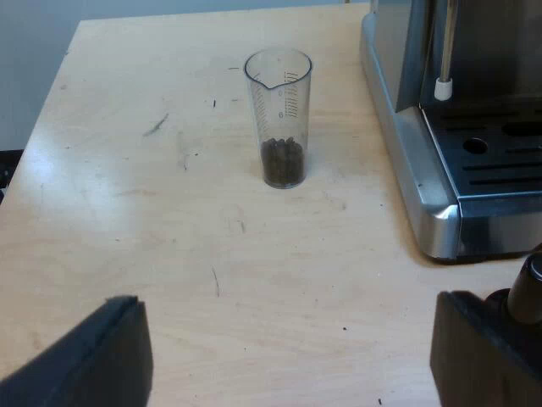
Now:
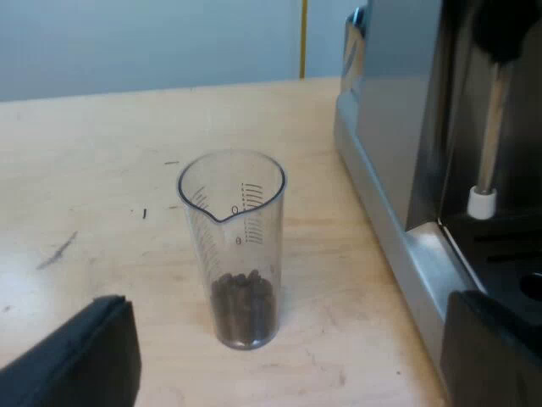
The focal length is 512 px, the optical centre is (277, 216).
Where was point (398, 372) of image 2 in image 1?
[381, 205]
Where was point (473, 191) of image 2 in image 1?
[438, 80]
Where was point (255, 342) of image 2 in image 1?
[288, 184]
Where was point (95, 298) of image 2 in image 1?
[183, 155]
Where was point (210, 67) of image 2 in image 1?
out of view
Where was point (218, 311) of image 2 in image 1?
[265, 159]
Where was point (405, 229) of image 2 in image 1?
[395, 111]
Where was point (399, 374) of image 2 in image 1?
[381, 206]
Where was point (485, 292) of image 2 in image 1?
[439, 149]
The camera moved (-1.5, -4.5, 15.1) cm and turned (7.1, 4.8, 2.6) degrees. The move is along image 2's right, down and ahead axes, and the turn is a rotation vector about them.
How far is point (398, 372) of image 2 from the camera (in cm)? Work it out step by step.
In image 1: (381, 205)
Lens distortion: small
Corrected for the turn = (381, 205) rotated by (-7.1, -4.8, -2.6) degrees = (338, 265)
Disparity in y = 265 - 372 = -107 px
Pixels from centre = 265 - 216 = 49 px
Depth = (focal length × move down - pixels from centre × move ahead) / disparity = (512 × (-4.5) - 49 × 15.1) / (-107) = (-2304 - 739.9) / (-107) = -3043.9 / (-107) = 28.4 cm
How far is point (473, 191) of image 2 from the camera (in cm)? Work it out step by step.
In image 1: (438, 80)
Lens distortion: small
Corrected for the turn = (438, 80) rotated by (-7.1, -4.8, -2.6) degrees = (384, 142)
Disparity in x = 384 - 473 = -89 px
Pixels from centre = 384 - 277 = 107 px
Depth = (focal length × move right - pixels from centre × move ahead) / disparity = (512 × (-1.5) - 107 × 15.1) / (-89) = (-768 - 1615.7) / (-89) = -2383.7 / (-89) = 26.8 cm
